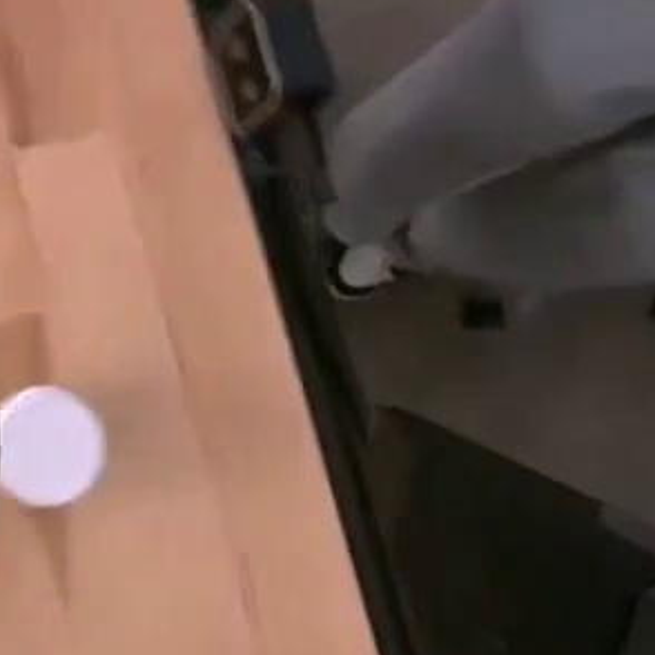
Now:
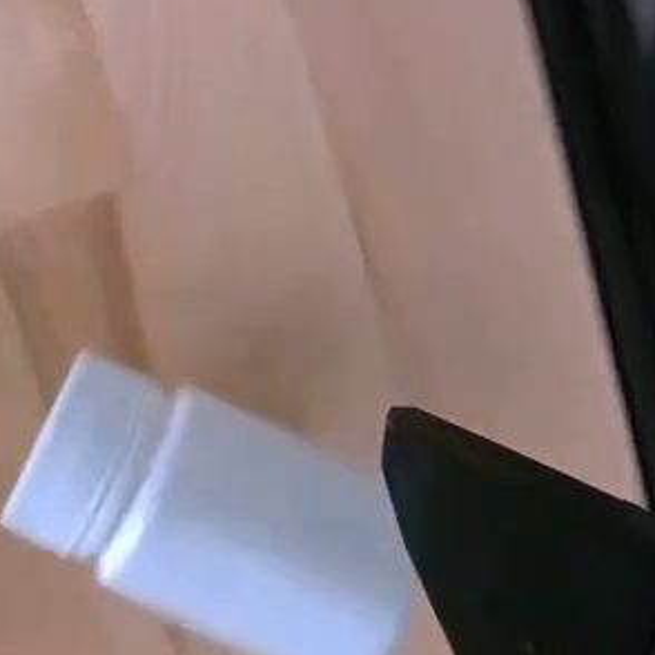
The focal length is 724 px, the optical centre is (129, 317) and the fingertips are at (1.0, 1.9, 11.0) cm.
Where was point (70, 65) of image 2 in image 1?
[21, 242]
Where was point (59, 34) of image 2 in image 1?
[16, 225]
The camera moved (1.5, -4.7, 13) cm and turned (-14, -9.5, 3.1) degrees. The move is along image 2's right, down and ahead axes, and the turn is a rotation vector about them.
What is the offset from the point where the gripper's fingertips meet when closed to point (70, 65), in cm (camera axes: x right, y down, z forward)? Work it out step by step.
Same point in image 1: (21, 242)
Lens distortion: small
Corrected for the turn = (21, 242) rotated by (14, 9.5, -3.1) degrees = (131, 60)
Disparity in x = 131 - 70 = 61 px
Pixels from centre = 131 - 129 = 2 px
Depth = (focal length × move right - pixels from centre × move ahead) / disparity = (724 × 1.5 - 2 × 13) / 61 = (1086 - 26) / 61 = 1060 / 61 = 17.4 cm
Right of the camera = (x - centre x) × depth / focal length = (70 - 129) × 17.4 / 724 = -1.4 cm
Down from the camera = (y - centre y) × depth / focal length = (65 - 317) × 17.4 / 724 = -6.1 cm
From the fingertips = (right, down, depth) - fingertips = (-1.4, -6.1, 17.4) - (1.0, 1.9, 11.0) = (-2.4, -8.0, 6.4) cm
Between the fingers? no
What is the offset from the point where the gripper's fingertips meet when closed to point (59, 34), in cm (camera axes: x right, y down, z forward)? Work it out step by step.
Same point in image 1: (16, 225)
Lens distortion: small
Corrected for the turn = (16, 225) rotated by (14, 9.5, -3.1) degrees = (124, 41)
Disparity in x = 124 - 59 = 65 px
Pixels from centre = 124 - 129 = -5 px
Depth = (focal length × move right - pixels from centre × move ahead) / disparity = (724 × 1.5 - (-5) × 13) / 65 = (1086 - (-65)) / 65 = 1151 / 65 = 17.7 cm
Right of the camera = (x - centre x) × depth / focal length = (59 - 129) × 17.7 / 724 = -1.7 cm
Down from the camera = (y - centre y) × depth / focal length = (34 - 317) × 17.7 / 724 = -6.9 cm
From the fingertips = (right, down, depth) - fingertips = (-1.7, -6.9, 17.7) - (1.0, 1.9, 11.0) = (-2.7, -8.8, 6.7) cm
Between the fingers? no
